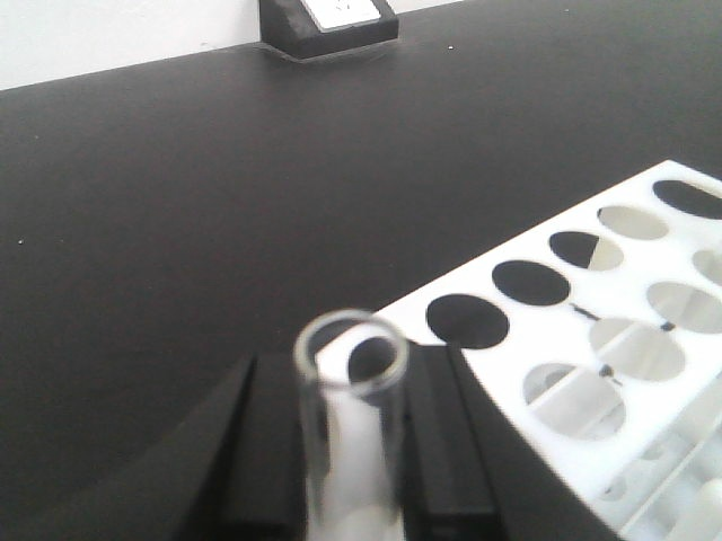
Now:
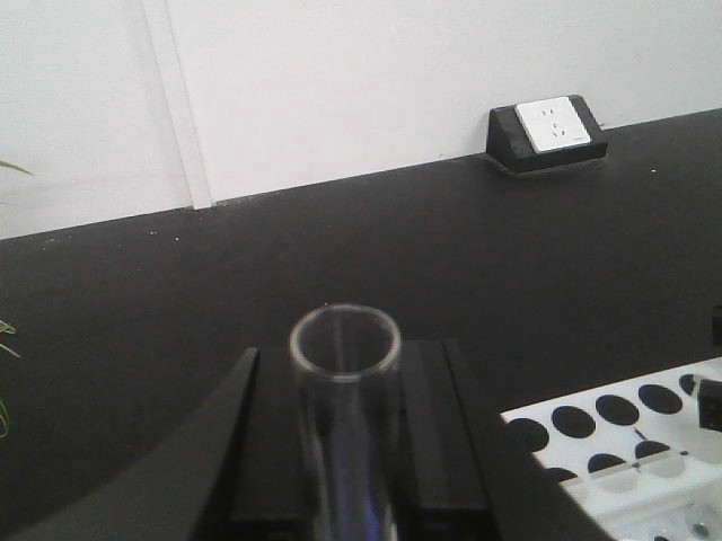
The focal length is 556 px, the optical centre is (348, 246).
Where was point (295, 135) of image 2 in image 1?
out of view
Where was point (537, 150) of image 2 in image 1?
[321, 27]
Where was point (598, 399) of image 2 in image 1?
[494, 272]
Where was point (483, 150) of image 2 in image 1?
[256, 39]
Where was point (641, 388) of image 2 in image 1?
[551, 239]
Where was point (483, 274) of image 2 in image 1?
[276, 170]
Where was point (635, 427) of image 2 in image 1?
[572, 303]
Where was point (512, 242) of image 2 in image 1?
[309, 130]
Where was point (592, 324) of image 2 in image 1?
[426, 206]
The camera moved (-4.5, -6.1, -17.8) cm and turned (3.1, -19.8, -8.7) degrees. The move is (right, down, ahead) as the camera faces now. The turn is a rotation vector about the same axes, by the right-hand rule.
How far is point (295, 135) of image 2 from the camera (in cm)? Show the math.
Match in image 1: out of view, so can't triangulate
Depth: about 75.9 cm
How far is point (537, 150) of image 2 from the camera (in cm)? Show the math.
Match in image 1: (321, 27)
Lens distortion: small
Corrected for the turn = (321, 27) rotated by (-3.1, 19.8, 8.7) degrees = (549, 64)
Shift in y = 64 - 150 = -86 px
Pixels from centre = 64 - 246 = -182 px
Depth = (focal length * move down - pixels from centre * move ahead) / shift = (556 * (-6.1) - (-182) * (-17.8)) / (-86) = (-3391.6 - 3239.6) / (-86) = -6631.2 / (-86) = 77.1 cm
